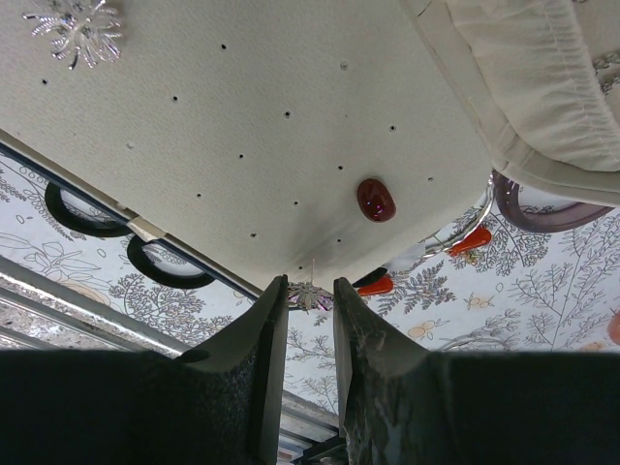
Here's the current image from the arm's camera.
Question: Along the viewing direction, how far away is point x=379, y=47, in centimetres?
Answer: 10.3

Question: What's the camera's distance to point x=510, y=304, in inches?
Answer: 9.9

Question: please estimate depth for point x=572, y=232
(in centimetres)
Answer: 21.3

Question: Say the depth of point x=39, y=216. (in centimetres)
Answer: 16.2

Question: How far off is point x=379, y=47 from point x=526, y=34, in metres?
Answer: 0.036

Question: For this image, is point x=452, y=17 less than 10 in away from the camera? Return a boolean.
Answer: true

